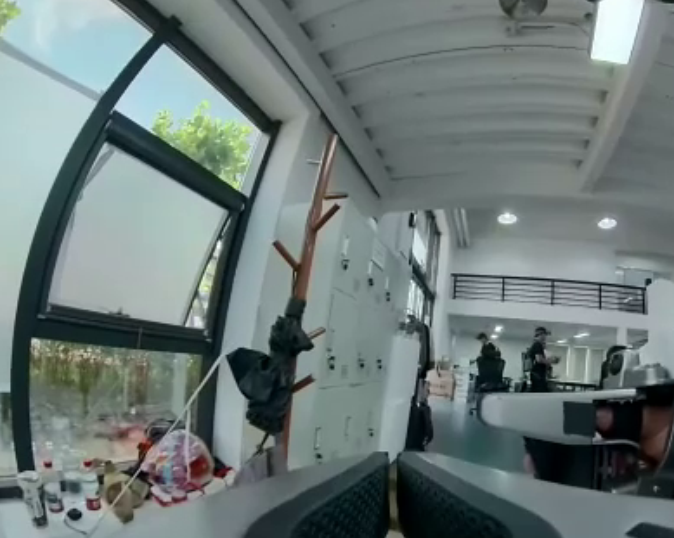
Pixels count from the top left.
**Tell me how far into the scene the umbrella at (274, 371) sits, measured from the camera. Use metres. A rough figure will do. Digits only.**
0.5

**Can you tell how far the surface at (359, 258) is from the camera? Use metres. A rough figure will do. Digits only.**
1.4

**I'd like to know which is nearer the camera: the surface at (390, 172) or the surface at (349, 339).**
surface at (349, 339)

